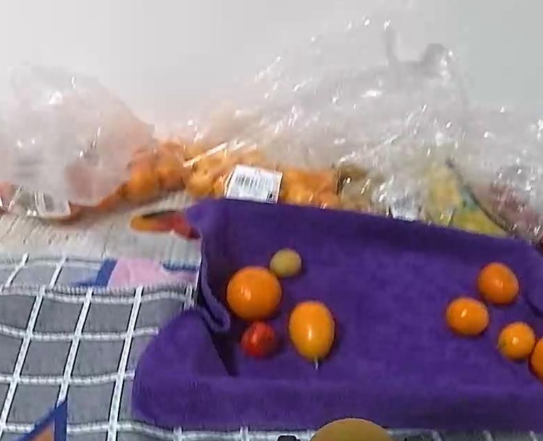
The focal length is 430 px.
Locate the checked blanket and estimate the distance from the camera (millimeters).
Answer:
(6, 344), 271 millimeters

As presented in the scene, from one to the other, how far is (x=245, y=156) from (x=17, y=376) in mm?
304

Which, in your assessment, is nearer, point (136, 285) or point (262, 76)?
point (136, 285)

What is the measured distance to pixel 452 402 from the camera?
0.240 meters

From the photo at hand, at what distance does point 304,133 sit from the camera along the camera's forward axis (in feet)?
1.497

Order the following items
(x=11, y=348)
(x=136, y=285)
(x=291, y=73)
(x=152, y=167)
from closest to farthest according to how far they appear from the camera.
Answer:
(x=11, y=348), (x=136, y=285), (x=291, y=73), (x=152, y=167)

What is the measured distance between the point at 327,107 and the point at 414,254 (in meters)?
0.182

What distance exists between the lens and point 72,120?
0.331 meters

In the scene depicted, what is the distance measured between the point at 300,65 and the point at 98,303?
289 mm

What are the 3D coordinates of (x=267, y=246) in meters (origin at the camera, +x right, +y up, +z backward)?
(-0.003, -0.023, -0.389)

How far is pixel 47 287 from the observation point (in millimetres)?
321

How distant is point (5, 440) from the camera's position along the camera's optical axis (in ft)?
0.691

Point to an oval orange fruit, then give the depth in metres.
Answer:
(313, 328), 0.285 metres

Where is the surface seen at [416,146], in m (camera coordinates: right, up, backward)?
(0.155, 0.088, -0.458)

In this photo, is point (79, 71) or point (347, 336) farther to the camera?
point (79, 71)

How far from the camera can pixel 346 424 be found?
0.336ft

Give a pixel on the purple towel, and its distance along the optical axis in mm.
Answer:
(392, 288), 369 mm

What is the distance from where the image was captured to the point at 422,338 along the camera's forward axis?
1.053 ft

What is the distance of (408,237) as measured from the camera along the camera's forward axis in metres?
0.410

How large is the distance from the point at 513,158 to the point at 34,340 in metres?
0.476
